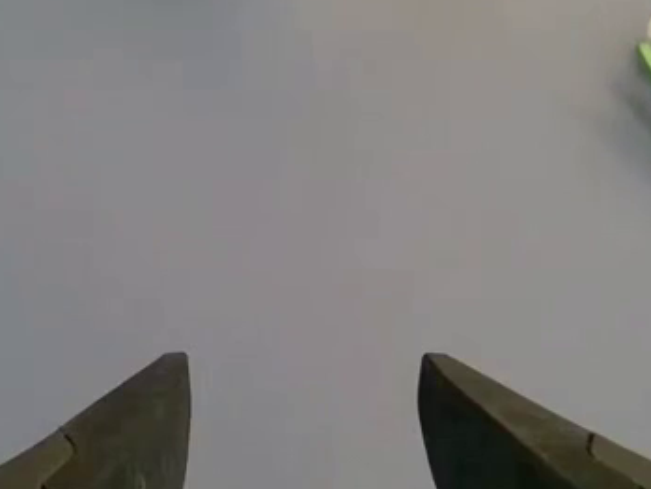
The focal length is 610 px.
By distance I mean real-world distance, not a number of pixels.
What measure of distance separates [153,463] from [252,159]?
0.265m

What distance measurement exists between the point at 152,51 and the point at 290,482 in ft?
0.957

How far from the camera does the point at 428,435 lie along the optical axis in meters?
0.102

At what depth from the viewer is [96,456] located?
63 mm

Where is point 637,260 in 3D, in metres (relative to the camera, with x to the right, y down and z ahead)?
(0.142, 0.008, 0.296)

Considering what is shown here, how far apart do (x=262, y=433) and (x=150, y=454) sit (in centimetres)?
16.6

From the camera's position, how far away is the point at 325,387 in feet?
0.811

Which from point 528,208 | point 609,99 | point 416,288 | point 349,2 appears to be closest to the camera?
point 416,288

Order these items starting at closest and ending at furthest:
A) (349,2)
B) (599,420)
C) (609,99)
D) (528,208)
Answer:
(599,420) → (528,208) → (609,99) → (349,2)

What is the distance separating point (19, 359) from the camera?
24.8 centimetres

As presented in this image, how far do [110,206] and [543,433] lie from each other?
0.271 metres

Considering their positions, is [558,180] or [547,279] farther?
[558,180]

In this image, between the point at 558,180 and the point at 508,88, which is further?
the point at 508,88

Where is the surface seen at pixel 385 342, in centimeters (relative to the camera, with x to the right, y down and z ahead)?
(2.5, 4.2, 26.2)

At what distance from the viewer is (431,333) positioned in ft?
0.873

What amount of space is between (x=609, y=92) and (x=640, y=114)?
23mm

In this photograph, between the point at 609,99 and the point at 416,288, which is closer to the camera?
the point at 416,288

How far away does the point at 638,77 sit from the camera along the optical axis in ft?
1.256

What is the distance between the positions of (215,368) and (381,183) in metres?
0.133

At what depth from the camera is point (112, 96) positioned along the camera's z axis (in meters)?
0.362

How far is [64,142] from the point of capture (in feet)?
1.098

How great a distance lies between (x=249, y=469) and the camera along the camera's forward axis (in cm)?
22.4

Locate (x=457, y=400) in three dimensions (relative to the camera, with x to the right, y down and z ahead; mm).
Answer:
(19, 23, 90)
